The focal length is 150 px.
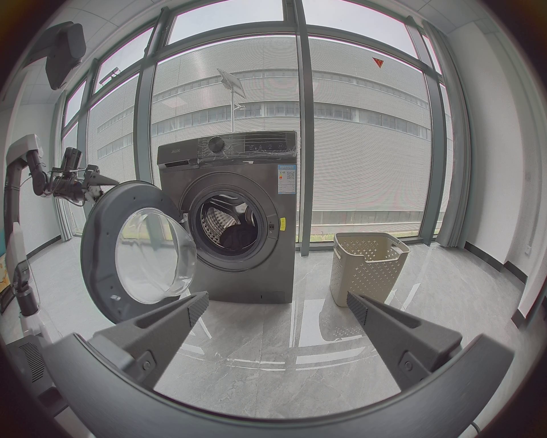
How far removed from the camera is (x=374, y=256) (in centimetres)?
80.2

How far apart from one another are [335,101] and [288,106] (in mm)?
367

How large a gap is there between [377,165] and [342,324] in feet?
3.973

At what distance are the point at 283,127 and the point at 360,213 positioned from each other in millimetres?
972

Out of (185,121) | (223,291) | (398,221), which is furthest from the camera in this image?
(398,221)

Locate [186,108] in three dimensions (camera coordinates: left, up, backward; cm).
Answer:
(75.0, 94.6, -96.7)

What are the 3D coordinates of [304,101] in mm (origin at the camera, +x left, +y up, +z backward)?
(-205, 798, -840)

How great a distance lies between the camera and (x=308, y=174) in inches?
39.44

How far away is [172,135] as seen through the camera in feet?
3.417

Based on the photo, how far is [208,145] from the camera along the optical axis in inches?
19.17

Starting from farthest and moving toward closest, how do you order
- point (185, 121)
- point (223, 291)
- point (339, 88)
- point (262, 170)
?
point (185, 121)
point (339, 88)
point (223, 291)
point (262, 170)

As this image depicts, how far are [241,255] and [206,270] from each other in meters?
0.205

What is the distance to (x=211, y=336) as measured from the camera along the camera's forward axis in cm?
53.8

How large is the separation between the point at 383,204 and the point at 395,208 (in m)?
0.167

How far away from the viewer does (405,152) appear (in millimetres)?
1013

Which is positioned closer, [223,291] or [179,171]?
[179,171]

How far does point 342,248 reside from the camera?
63.1 centimetres

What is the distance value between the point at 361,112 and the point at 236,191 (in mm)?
1187

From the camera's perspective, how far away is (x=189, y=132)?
3.406ft

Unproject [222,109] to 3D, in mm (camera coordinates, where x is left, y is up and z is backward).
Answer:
(411, 875, -983)

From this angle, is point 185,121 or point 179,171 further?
point 185,121

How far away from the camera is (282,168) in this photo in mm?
515
